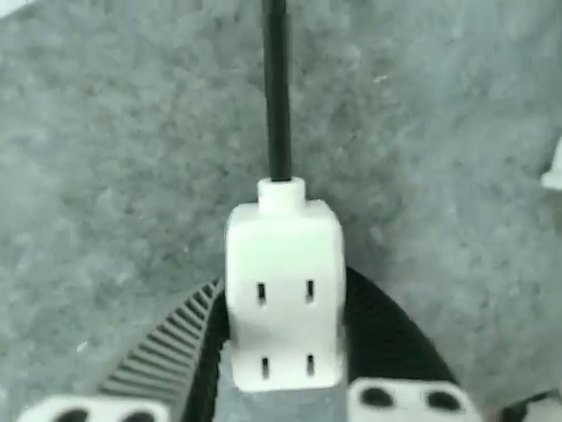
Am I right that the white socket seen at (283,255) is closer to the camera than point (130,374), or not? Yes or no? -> No.
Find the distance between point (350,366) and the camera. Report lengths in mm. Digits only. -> 79
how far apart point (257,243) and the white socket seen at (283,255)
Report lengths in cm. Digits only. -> 0.7
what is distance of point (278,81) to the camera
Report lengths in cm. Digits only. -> 10.0
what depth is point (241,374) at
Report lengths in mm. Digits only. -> 110
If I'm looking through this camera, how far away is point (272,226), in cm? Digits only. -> 10.1
